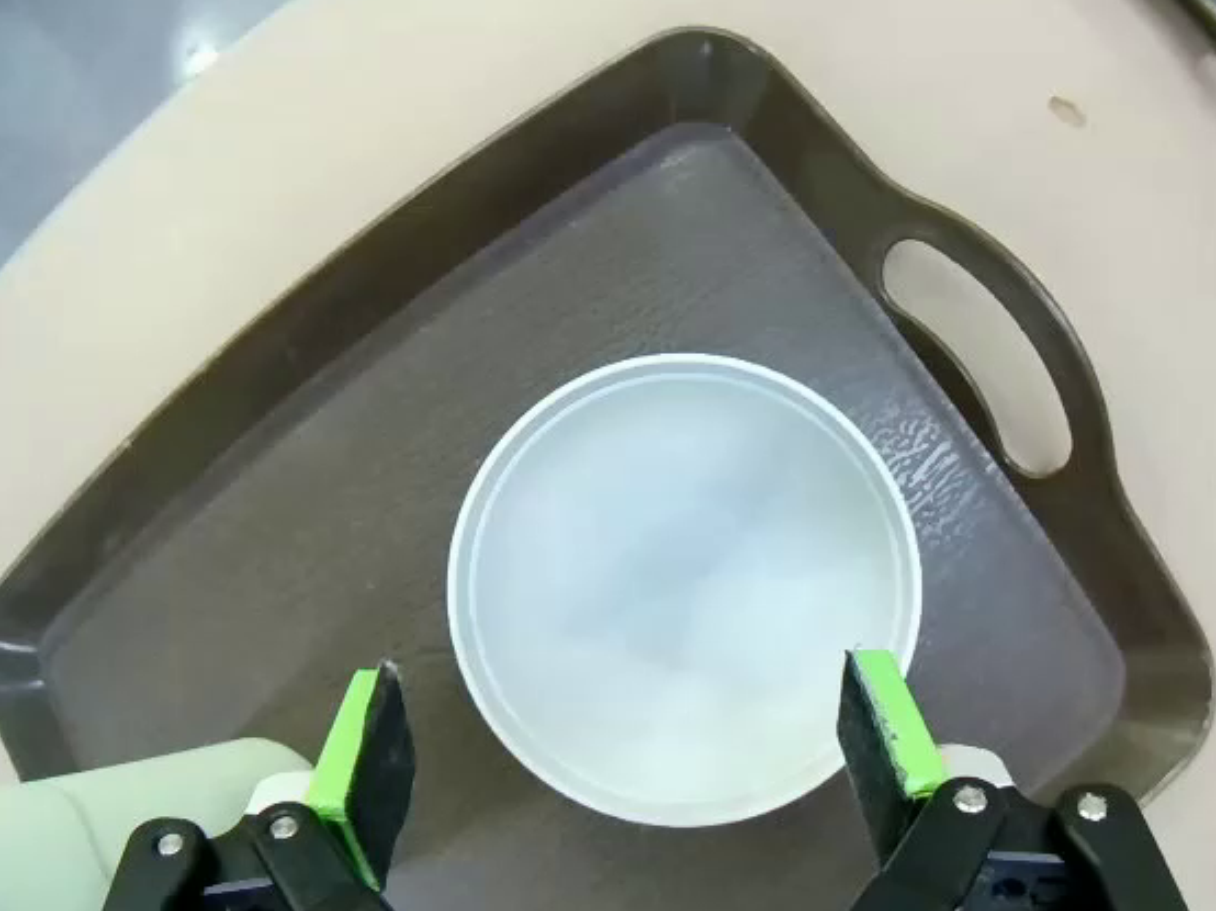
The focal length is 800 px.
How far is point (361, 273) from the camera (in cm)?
24.1
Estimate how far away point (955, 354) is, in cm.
24.4
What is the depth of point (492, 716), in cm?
18.2
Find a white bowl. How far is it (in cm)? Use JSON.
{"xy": [679, 538], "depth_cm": 23.2}
